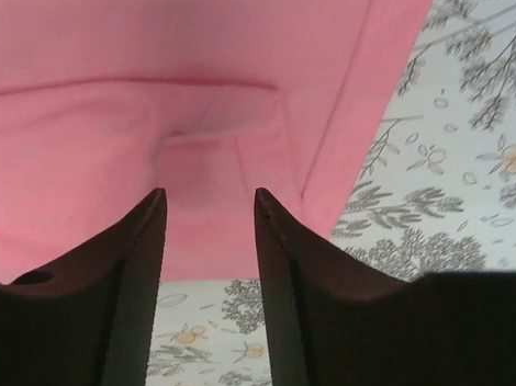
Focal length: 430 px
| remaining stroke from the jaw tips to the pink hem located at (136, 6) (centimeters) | 7 |
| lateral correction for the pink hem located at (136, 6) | left |
